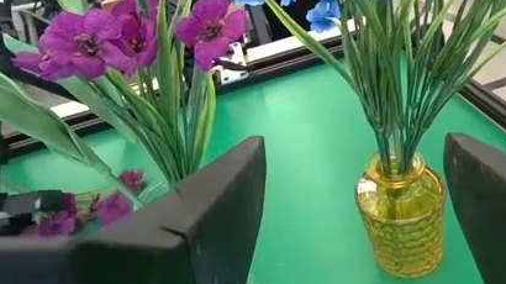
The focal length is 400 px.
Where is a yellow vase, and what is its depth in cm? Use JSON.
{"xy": [401, 200], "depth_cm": 29.6}
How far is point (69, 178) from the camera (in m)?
0.584
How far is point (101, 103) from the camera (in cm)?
23.7
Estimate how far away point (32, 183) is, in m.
0.592
